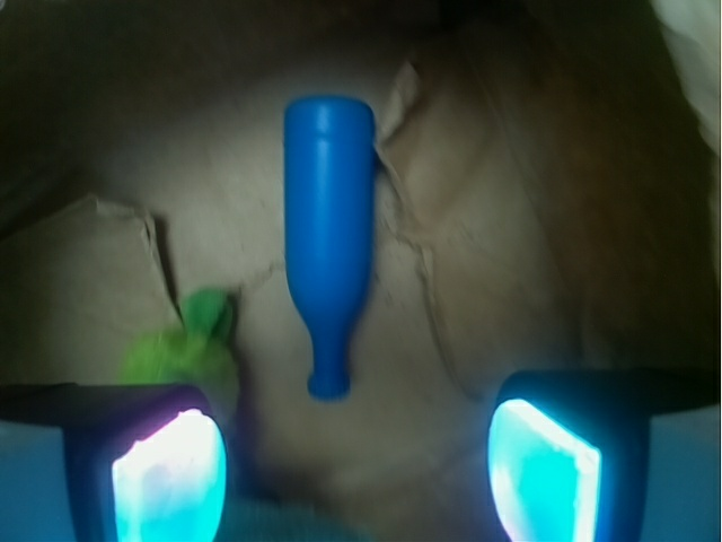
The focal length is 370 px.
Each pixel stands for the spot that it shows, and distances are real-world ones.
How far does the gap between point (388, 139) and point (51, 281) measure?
0.515 feet

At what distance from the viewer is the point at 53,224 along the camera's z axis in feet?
0.504

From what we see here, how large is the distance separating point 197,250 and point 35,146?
0.084 meters

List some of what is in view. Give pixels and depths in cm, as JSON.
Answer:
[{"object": "blue bottle", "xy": [329, 226], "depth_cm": 13.3}]

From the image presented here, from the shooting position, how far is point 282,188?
0.157 metres

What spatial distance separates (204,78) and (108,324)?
0.371 feet

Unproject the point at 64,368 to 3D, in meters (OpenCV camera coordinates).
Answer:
(-0.125, 0.041, 0.159)

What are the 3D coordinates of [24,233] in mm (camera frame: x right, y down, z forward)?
(-142, -19, 155)

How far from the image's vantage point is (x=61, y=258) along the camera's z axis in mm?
156

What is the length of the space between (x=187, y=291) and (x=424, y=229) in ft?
0.342

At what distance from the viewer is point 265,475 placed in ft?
0.518

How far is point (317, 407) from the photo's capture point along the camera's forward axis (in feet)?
0.521

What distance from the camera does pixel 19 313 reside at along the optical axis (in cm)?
15.9

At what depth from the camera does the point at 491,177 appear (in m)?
0.155

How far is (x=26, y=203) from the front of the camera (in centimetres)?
15.4
